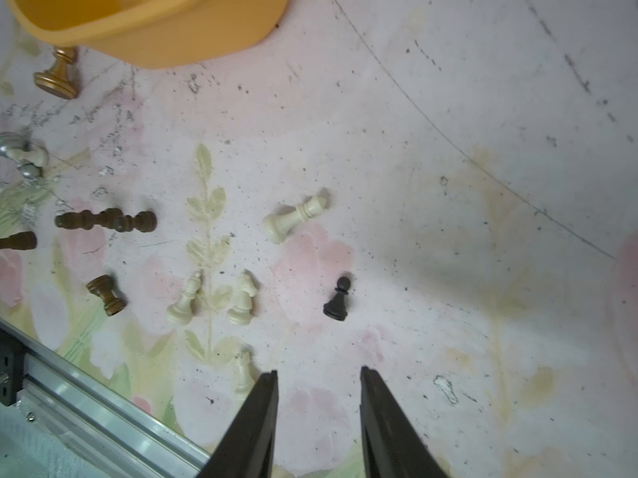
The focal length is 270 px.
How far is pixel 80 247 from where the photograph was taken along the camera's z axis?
24.4 centimetres

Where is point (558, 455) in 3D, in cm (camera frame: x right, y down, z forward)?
(13.0, 11.0, 15.0)

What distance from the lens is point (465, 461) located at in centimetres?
16.5

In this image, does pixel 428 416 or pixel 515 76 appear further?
pixel 428 416

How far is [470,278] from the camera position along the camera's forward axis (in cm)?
15.2

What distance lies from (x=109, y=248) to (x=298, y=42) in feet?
0.73

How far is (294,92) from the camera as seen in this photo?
0.552ft

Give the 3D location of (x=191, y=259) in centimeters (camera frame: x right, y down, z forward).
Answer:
(-9.9, 1.5, 20.8)

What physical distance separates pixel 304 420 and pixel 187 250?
14.7cm

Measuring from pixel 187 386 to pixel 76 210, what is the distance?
7.07 inches

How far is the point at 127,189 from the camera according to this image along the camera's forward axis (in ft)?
0.72

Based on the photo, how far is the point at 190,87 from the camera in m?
0.19

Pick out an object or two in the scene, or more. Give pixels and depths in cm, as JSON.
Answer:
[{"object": "black pawn", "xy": [337, 300], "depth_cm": 17.1}]

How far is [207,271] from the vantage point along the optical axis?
0.20m

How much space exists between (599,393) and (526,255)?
0.07 m

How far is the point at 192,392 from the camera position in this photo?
22.4cm

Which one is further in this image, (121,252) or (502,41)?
(121,252)

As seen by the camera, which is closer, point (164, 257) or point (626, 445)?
point (626, 445)
